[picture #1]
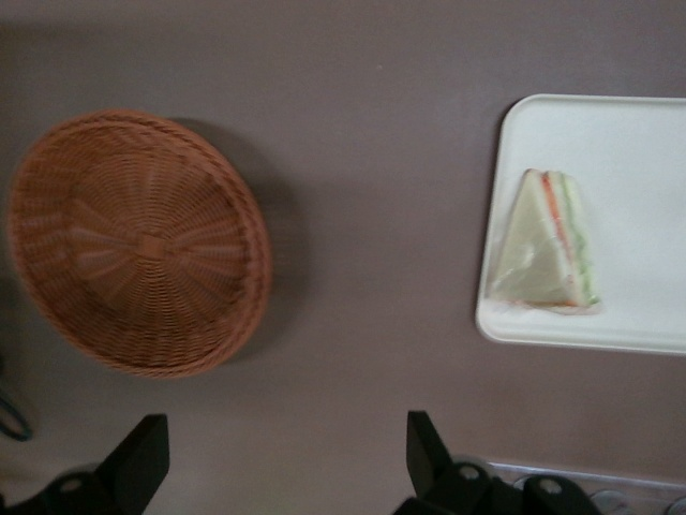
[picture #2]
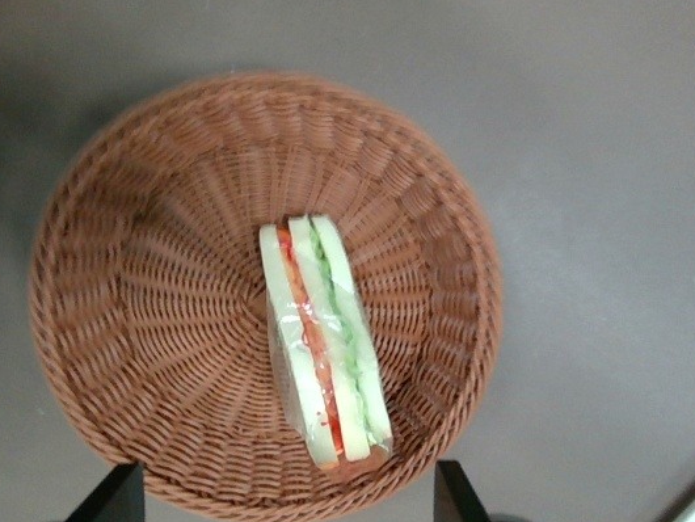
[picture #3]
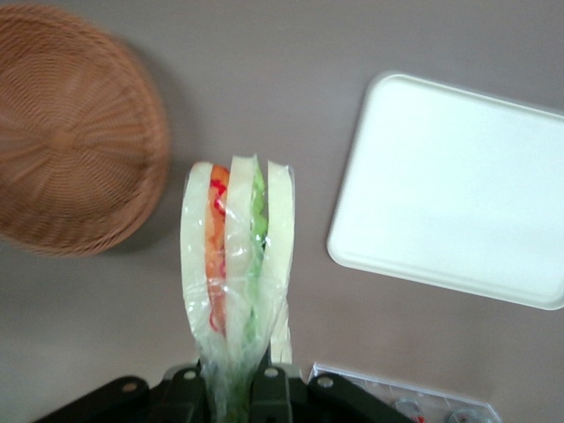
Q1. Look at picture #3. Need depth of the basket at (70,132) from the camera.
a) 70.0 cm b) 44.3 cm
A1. b)

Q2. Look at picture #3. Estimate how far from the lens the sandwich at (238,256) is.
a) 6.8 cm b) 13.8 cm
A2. b)

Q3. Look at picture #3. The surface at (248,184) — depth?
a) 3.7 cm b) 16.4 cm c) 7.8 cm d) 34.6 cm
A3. b)

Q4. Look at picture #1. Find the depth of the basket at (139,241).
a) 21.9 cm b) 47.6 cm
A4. b)

